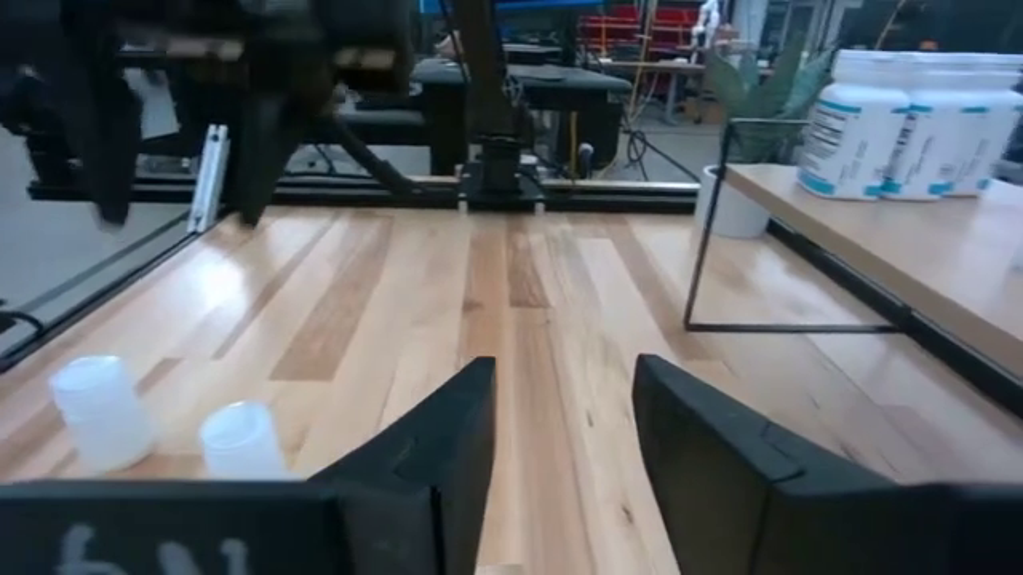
<question>Measure the small bottle seen at (857, 118) for me, longest side.
A) 8.5 cm
B) 4.3 cm</question>
<answer>A</answer>
<question>Need depth of the small bottle seen at (857, 118) from the camera.
A) 6.2 cm
B) 29.8 cm
C) 13.6 cm</question>
<answer>B</answer>
